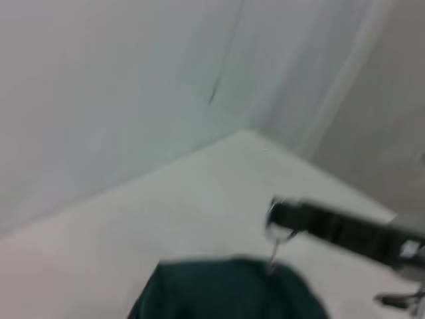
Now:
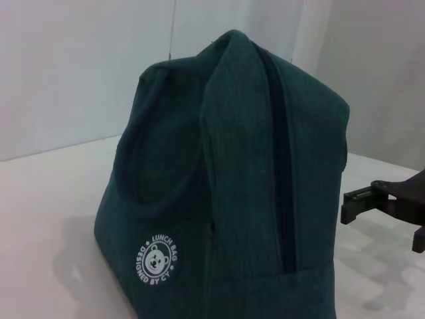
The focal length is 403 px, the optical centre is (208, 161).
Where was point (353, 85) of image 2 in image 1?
[403, 88]
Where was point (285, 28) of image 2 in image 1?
[348, 25]
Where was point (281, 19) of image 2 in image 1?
[348, 16]
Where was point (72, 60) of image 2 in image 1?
[85, 126]
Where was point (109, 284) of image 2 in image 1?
out of view
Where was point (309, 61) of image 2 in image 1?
[363, 52]
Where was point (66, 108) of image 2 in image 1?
[70, 174]
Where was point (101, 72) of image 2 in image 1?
[120, 126]
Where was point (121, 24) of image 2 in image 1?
[155, 71]
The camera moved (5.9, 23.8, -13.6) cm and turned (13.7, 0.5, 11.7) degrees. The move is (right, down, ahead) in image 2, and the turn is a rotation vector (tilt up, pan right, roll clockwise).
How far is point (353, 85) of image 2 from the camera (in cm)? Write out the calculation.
In image 1: (403, 88)
Lens distortion: small
Without the rotation = (403, 88) rotated by (-13.7, -0.5, -11.7) degrees = (385, 148)
Shift in y = 148 - 85 = 63 px
Pixels from centre = 148 - 161 = -13 px
Depth = (focal length · move down - pixels from centre · move ahead) / shift = (403 · 23.8 - (-13) · (-13.6)) / 63 = (9591.4 - 176.8) / 63 = 9414.6 / 63 = 149.4 cm
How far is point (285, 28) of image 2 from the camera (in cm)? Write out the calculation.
In image 1: (348, 25)
Lens distortion: small
Without the rotation = (348, 25) rotated by (-13.7, -0.5, -11.7) degrees = (317, 102)
Shift in y = 102 - 28 = 74 px
Pixels from centre = 102 - 161 = -59 px
Depth = (focal length · move down - pixels from centre · move ahead) / shift = (403 · 23.8 - (-59) · (-13.6)) / 74 = (9591.4 - 802.4) / 74 = 8789 / 74 = 118.8 cm
